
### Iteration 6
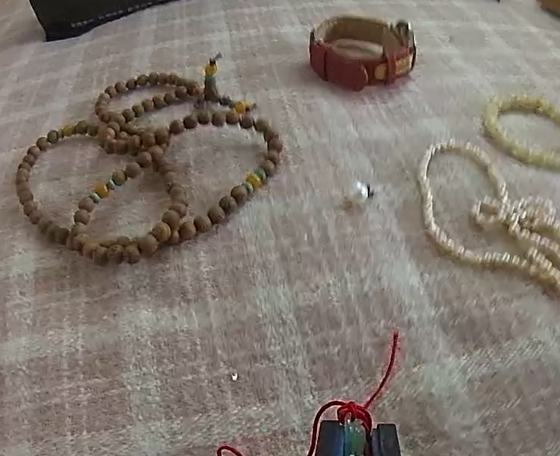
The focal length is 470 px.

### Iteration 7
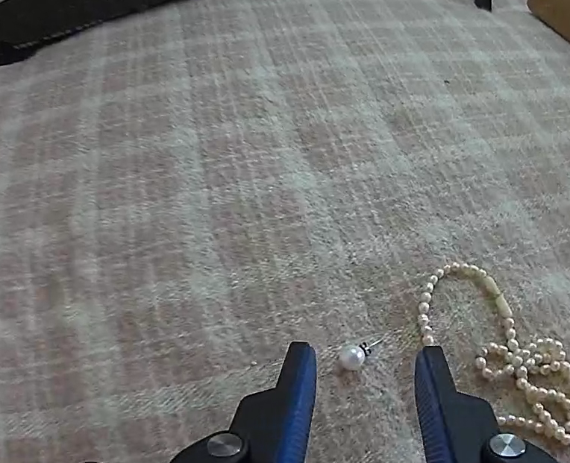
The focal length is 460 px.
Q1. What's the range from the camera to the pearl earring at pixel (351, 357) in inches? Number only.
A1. 6.0

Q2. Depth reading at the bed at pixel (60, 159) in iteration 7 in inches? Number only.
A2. 8.0

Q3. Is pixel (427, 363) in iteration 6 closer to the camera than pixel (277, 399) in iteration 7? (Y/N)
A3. N

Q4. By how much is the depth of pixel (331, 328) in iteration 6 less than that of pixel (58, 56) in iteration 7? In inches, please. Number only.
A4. 4.1

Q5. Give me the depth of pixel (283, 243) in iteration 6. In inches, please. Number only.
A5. 6.8

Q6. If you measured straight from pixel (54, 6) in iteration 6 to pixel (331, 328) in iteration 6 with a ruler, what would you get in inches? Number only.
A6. 12.7

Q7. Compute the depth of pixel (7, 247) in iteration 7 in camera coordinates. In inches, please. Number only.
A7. 6.9

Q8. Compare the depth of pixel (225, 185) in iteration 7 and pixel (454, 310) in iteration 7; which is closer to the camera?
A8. pixel (454, 310) in iteration 7

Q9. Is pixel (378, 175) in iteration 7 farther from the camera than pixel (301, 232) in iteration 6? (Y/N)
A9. Y

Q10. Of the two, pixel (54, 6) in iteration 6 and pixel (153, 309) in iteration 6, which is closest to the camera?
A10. pixel (153, 309) in iteration 6

